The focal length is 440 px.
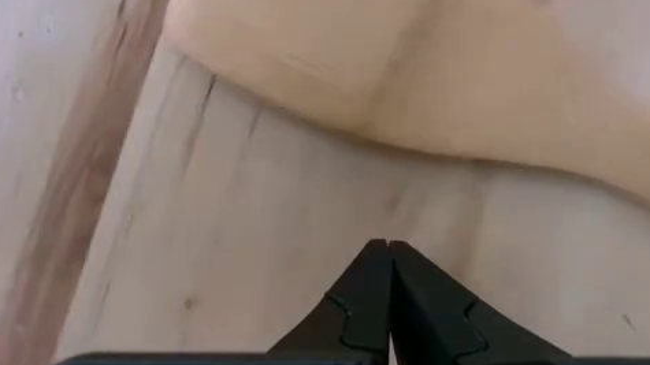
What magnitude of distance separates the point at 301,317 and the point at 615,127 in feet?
0.34

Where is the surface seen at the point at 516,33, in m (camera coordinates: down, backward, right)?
(-0.041, -0.120, 0.053)

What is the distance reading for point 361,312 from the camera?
6.9 cm

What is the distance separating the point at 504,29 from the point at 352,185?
0.197 ft

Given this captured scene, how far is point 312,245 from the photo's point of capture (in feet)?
0.41

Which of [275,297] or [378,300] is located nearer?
[378,300]

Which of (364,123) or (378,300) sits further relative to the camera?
(364,123)

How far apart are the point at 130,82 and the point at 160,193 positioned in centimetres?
3.2

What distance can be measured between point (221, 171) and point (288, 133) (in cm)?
2.2

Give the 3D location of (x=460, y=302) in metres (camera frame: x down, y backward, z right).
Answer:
(0.020, -0.072, 0.022)

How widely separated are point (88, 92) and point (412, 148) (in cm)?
9.3

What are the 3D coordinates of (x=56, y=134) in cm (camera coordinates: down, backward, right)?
(-1.3, -12.8, -7.5)

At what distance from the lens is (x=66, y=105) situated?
0.419ft

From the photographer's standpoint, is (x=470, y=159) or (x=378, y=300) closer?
(x=378, y=300)

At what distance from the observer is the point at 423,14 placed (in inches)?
4.72

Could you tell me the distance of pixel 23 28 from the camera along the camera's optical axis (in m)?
0.13

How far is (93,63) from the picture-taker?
0.13 metres

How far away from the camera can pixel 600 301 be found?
12.2 cm

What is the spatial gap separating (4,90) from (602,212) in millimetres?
173

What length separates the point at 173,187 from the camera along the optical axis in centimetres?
12.6

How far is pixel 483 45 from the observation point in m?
0.12
